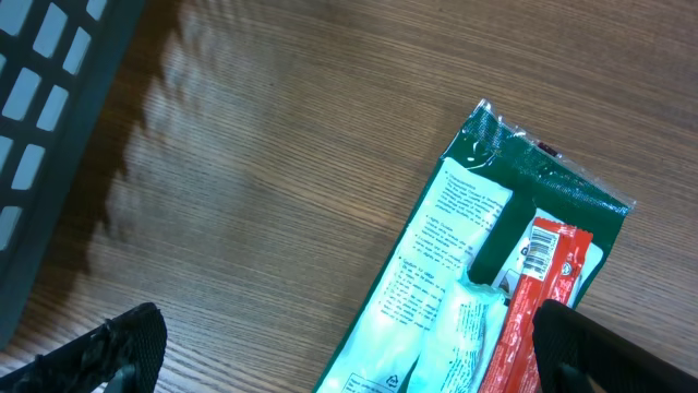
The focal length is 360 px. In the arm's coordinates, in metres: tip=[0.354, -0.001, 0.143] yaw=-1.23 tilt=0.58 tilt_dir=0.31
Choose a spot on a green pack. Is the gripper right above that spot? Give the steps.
Green pack: pixel (503, 181)
Going straight down, the gripper lands at: (343, 271)
Error right in the image ≈ 0.113 m
Error up in the image ≈ 0.064 m
Image right, in the arm's axes = (cos(yaw), sin(yaw)) = (cos(-1.23), sin(-1.23)) = (0.334, -0.942)
Image up, in the arm's axes = (-sin(yaw), cos(yaw)) = (0.942, 0.334)
Move = error right * image right + error up * image up = 0.113 * (0.334, -0.942) + 0.064 * (0.942, 0.334) = (0.098, -0.085) m
New position = tip + move = (0.354, -0.001) + (0.098, -0.085) = (0.452, -0.086) m
Length of the move = sqrt(0.098^2 + (-0.085)^2) = 0.130 m
Lined up (within 0.02 m)? 0.130 >= 0.02, so no
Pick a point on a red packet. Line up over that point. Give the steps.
Red packet: pixel (561, 241)
Going straight down, the gripper lands at: (343, 271)
Error right in the image ≈ 0.146 m
Error up in the image ≈ 0.022 m
Image right, in the arm's axes = (cos(yaw), sin(yaw)) = (cos(-1.23), sin(-1.23)) = (0.334, -0.942)
Image up, in the arm's axes = (-sin(yaw), cos(yaw)) = (0.942, 0.334)
Move = error right * image right + error up * image up = 0.146 * (0.334, -0.942) + 0.022 * (0.942, 0.334) = (0.069, -0.130) m
New position = tip + move = (0.354, -0.001) + (0.069, -0.130) = (0.423, -0.131) m
Length of the move = sqrt(0.069^2 + (-0.130)^2) = 0.147 m
Lined up before moving (within 0.02 m)? 0.147 >= 0.02, so no
